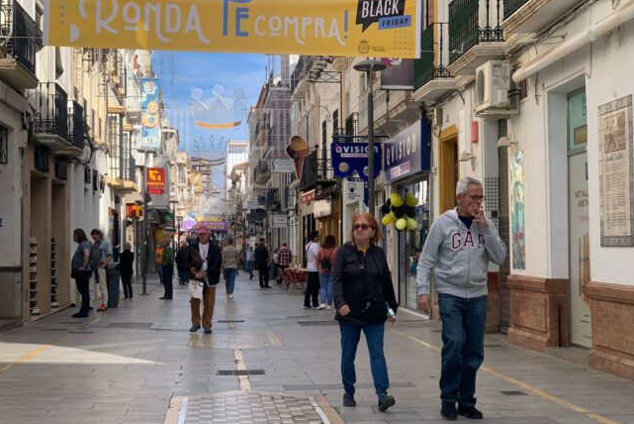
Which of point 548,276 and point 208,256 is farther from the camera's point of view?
point 208,256

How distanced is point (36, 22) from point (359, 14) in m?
9.88

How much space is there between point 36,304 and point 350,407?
1395 cm

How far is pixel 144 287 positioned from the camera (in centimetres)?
3032

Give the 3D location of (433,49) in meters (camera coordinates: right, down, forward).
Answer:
(2.25, -3.14, 17.93)

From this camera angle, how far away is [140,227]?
55.1m

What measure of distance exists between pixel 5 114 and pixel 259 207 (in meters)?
49.8

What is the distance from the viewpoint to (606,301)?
10306 millimetres

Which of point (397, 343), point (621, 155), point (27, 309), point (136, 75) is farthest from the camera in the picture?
point (136, 75)

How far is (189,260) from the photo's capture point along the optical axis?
1549cm

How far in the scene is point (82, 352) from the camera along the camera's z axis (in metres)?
13.0

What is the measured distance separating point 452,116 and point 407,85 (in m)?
2.06

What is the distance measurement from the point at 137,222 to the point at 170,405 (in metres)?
43.9

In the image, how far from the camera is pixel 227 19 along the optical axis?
12.6 meters

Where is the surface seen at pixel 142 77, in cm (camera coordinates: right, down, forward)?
(-1035, -797, 5512)

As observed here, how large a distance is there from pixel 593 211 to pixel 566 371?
1.88 metres

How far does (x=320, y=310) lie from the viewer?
22.0m

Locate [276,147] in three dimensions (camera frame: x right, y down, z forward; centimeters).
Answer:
(-227, -363, 5200)

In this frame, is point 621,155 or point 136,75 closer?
point 621,155

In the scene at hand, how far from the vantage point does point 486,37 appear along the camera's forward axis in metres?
14.4

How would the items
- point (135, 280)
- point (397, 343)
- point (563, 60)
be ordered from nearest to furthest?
point (563, 60)
point (397, 343)
point (135, 280)

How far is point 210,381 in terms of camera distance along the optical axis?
1005 centimetres

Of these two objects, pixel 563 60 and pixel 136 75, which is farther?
pixel 136 75
